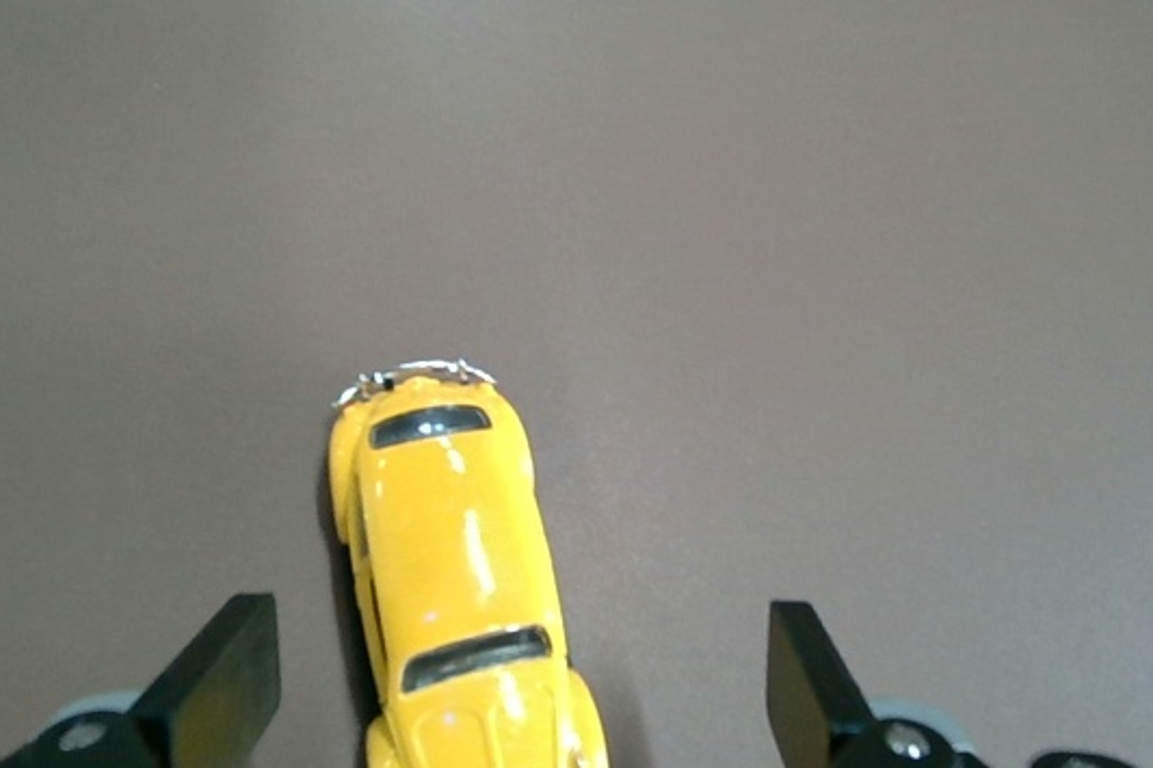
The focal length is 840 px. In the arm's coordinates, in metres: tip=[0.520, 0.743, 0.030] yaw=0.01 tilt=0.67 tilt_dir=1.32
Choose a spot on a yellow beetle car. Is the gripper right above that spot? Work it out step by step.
Yellow beetle car: at (485, 738)
Where the gripper would land: (525, 625)
Offset right in the image ≈ -0.006 m
Offset up in the image ≈ -0.021 m
Image right, in the arm's axes = (cos(yaw), sin(yaw)) = (cos(0.01), sin(0.01)) = (1.000, 0.010)
Image up, in the arm's axes = (-sin(yaw), cos(yaw)) = (-0.010, 1.000)
Move = offset right · image right + offset up · image up = -0.006 · (1.000, 0.010) + (-0.021) · (-0.010, 1.000) = (-0.006, -0.021) m
Target = tip + move = (0.520, 0.743) + (-0.006, -0.021) = (0.514, 0.722) m
Length of the move = √((-0.006)² + (-0.021)²) = 0.022 m
Lined up (within 0.02 m)? 0.022 ≥ 0.02, so no
